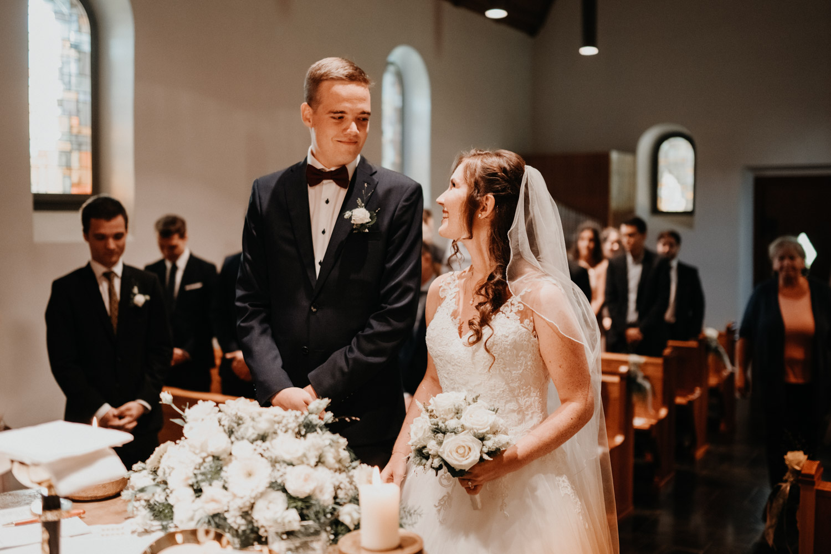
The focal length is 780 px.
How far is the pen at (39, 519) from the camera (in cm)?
193.1
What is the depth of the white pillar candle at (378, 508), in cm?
139.4
